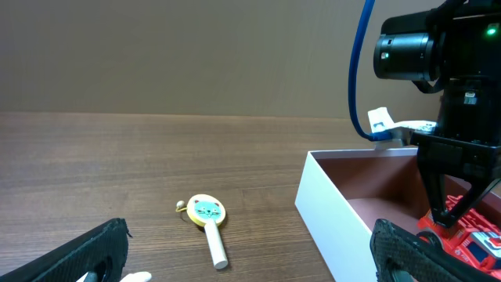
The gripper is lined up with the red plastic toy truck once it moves 22.7 centimeters right and 13.3 centimeters down.
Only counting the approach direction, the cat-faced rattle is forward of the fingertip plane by 17.1 centimeters.
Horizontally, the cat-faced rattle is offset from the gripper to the left.
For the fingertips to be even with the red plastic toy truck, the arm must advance 11.9 centimeters.
